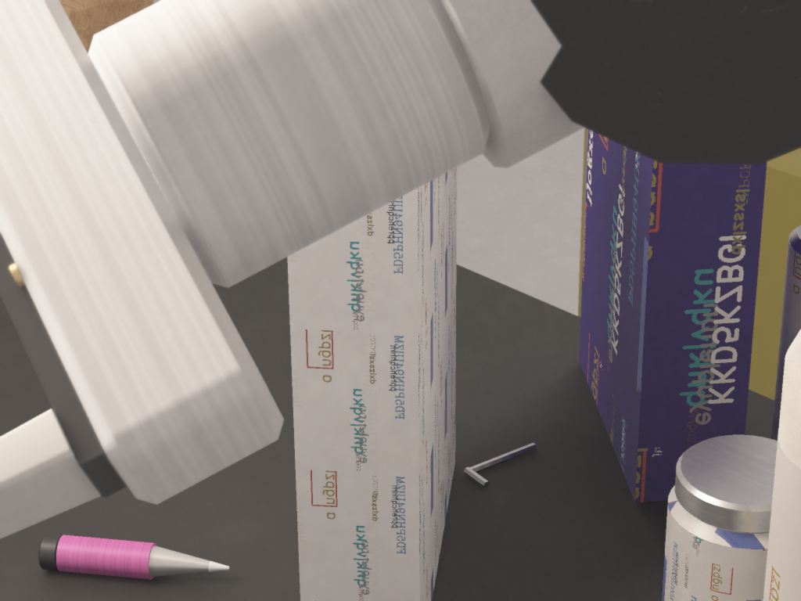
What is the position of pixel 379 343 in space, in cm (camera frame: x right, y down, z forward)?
(-0.9, 1.9, 87.8)

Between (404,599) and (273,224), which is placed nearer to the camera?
(273,224)

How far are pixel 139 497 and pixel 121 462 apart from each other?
0.056 ft

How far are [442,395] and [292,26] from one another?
0.604 meters

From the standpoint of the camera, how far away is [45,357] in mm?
417

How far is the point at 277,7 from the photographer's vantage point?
42.2 centimetres

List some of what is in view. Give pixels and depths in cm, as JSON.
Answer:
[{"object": "hex key", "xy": [495, 462], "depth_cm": 111.7}]

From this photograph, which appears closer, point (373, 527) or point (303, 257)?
point (303, 257)

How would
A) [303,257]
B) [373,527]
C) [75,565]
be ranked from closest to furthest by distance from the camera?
[303,257]
[373,527]
[75,565]

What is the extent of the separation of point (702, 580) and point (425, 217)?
0.692 feet

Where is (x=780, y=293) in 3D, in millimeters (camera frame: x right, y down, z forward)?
(395, -8, 2122)

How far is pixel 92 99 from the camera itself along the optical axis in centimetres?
44.1

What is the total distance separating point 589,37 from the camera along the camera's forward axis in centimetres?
42.2

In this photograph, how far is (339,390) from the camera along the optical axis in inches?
35.08

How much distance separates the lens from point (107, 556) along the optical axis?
1.018 m

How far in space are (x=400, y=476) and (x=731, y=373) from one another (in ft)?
0.747

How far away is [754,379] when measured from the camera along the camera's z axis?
218.8cm

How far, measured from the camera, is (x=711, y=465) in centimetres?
93.5
